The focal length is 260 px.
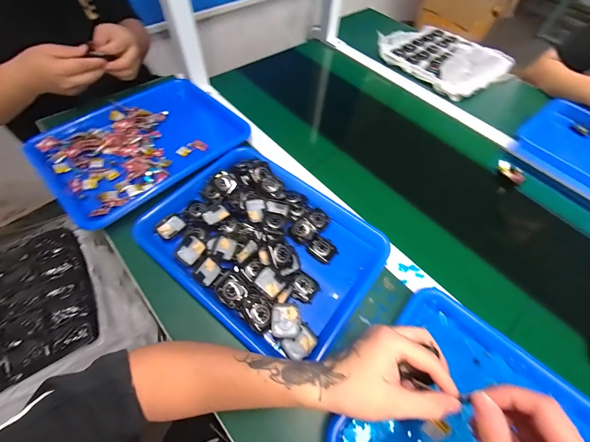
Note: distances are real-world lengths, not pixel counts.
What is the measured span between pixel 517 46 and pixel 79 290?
281.5cm

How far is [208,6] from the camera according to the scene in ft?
3.131

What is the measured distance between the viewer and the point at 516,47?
6.049 ft

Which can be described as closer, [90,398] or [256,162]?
[90,398]

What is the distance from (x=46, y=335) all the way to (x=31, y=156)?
0.299 metres

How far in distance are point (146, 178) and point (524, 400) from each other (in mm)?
541

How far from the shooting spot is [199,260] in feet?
1.239

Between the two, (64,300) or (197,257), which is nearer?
(197,257)

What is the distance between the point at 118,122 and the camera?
1.603 feet

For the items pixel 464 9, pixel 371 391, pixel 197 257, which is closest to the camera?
pixel 371 391

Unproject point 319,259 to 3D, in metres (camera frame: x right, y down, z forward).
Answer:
(0.038, 0.060, 0.398)

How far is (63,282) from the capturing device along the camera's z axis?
0.455m

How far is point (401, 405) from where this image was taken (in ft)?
0.712

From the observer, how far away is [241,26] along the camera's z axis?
1.176 m

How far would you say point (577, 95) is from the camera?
0.616 meters

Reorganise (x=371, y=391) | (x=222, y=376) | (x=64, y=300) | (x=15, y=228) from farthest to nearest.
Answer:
(x=15, y=228)
(x=64, y=300)
(x=222, y=376)
(x=371, y=391)

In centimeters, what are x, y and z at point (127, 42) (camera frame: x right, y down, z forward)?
(-34.5, -36.7, 52.4)

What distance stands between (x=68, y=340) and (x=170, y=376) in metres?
0.262

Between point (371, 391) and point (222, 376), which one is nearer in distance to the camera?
point (371, 391)

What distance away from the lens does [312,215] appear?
42.0cm

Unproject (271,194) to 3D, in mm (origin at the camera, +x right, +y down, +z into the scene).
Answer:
(-40, -45, 426)

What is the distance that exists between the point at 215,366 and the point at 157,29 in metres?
1.080

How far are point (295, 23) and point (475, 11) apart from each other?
98.8 centimetres
